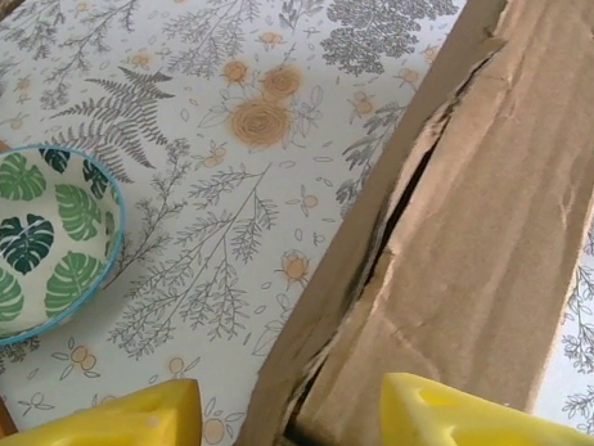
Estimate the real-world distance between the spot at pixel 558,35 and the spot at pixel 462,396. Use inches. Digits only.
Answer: 5.6
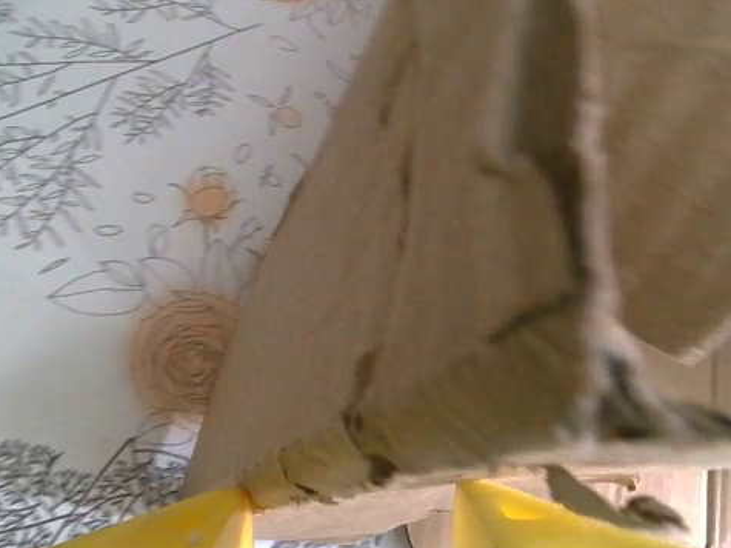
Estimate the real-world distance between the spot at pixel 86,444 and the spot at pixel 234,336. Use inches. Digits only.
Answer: 2.0
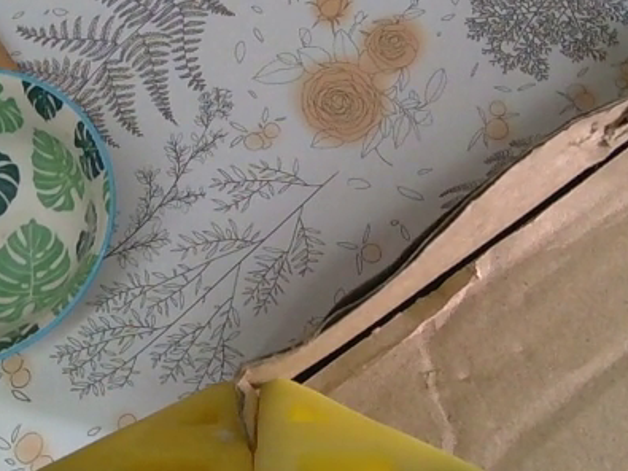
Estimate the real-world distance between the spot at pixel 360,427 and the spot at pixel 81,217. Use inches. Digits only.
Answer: 8.6
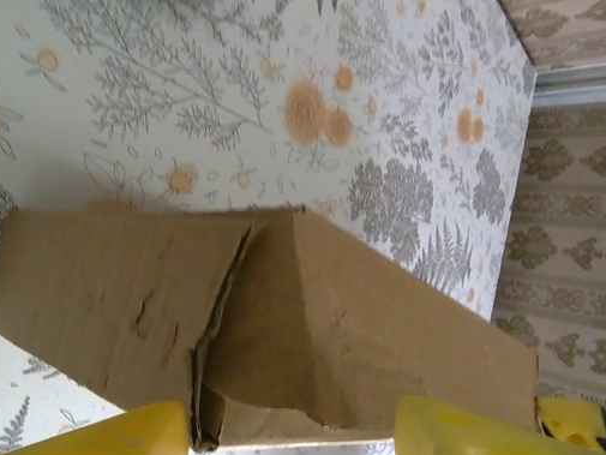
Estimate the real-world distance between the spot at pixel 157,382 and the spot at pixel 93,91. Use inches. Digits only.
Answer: 6.8
